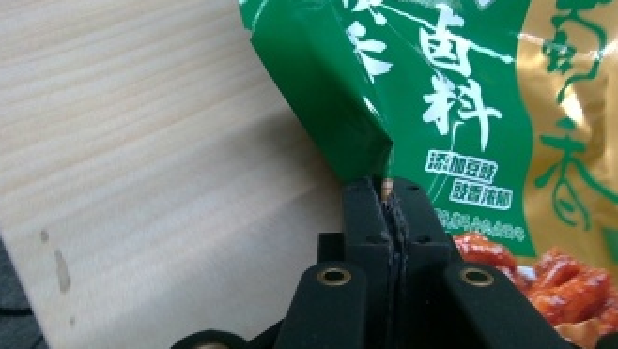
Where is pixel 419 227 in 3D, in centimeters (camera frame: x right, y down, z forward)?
(2.3, 1.1, 8.1)

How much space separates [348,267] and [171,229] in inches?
3.01

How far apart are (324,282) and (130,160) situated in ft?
0.319

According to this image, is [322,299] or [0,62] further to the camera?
[0,62]

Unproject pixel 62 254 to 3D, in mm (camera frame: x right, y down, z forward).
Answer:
(-73, 24, 127)

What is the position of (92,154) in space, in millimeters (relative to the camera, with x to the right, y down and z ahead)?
(-71, -6, 141)

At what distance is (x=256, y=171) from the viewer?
14.2cm

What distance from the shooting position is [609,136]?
15.1cm

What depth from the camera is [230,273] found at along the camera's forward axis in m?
0.125

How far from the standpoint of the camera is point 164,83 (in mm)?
155

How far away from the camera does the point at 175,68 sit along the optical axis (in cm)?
15.8

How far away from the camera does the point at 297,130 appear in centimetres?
15.0

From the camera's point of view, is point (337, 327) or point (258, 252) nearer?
point (337, 327)

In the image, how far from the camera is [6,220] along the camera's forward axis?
132 millimetres

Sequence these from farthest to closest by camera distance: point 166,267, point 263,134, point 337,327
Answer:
point 263,134 → point 166,267 → point 337,327

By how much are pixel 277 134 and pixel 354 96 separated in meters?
0.054

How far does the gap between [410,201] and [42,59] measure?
14.4cm

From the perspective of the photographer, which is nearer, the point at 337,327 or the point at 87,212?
the point at 337,327

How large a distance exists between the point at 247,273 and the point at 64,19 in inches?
4.82

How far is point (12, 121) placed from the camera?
0.476 feet

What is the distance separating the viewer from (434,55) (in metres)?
0.129

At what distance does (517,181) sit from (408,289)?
0.071 m

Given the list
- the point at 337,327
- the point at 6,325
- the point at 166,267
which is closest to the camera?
the point at 337,327
